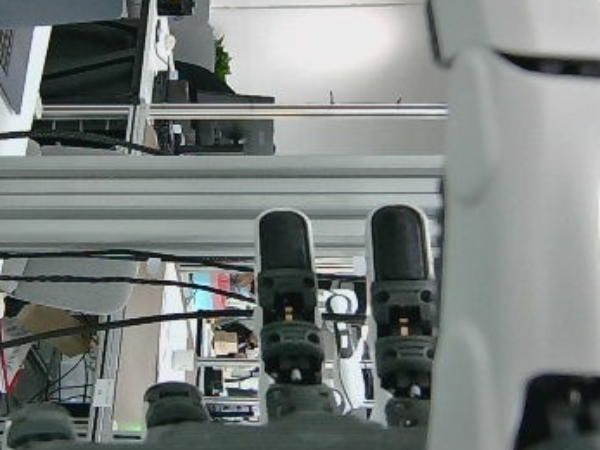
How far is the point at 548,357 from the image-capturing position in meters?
0.084

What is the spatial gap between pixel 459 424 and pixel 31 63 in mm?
1459

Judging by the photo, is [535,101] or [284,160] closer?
[535,101]

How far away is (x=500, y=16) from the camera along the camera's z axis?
10.7 centimetres

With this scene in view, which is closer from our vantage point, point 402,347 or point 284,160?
point 402,347

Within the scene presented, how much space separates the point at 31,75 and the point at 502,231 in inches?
57.09

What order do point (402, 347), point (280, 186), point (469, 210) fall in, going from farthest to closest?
point (280, 186)
point (402, 347)
point (469, 210)

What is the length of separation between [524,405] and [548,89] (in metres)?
0.040

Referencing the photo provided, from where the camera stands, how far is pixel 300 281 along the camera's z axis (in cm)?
25.5

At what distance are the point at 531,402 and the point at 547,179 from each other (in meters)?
0.023

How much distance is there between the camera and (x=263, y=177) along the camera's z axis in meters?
0.517

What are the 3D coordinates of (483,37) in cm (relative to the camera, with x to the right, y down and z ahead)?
(2.4, -2.5, 10.8)

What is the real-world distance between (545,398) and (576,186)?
0.074 feet

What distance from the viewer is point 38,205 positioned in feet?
1.636

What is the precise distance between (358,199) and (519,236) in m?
0.430

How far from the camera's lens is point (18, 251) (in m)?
0.499

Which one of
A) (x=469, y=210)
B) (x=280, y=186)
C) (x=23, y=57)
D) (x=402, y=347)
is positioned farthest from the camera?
(x=23, y=57)

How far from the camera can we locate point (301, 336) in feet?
0.802

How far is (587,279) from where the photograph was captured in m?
0.086

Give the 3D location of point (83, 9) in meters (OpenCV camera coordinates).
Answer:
(-0.312, -0.312, 1.129)

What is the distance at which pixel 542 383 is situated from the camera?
0.276 ft

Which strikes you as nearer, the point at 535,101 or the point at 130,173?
the point at 535,101

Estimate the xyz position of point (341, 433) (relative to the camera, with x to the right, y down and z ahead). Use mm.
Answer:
(6, 31, 122)
